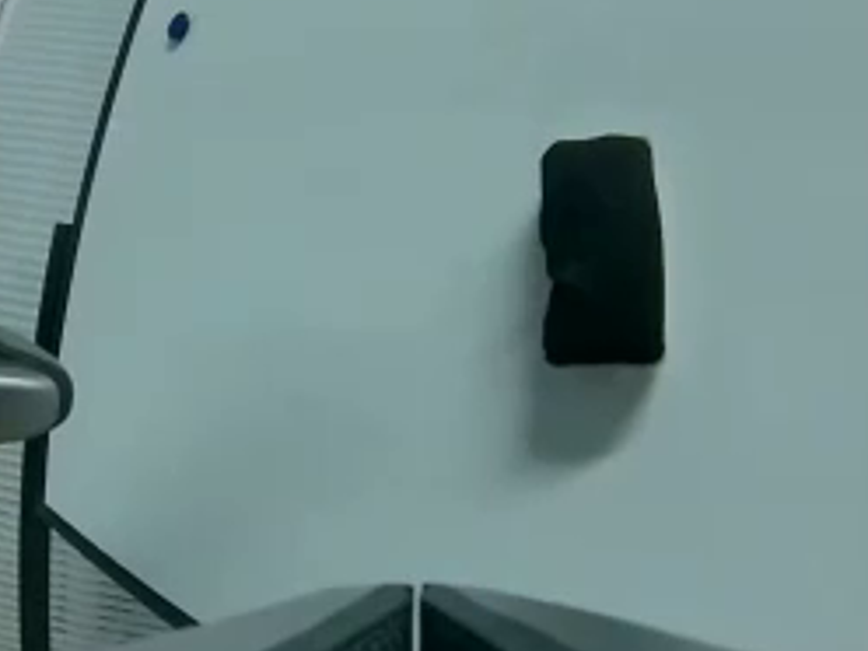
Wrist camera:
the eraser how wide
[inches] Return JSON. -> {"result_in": 2.1}
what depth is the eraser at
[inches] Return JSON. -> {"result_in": 8.8}
